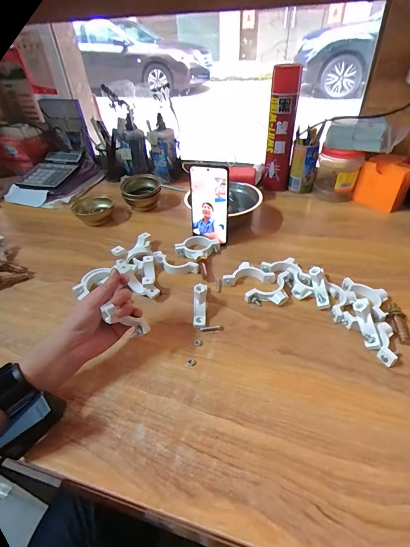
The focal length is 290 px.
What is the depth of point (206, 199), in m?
0.564
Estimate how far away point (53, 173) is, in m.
0.831
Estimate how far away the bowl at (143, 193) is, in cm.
75.0
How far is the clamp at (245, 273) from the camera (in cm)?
52.8
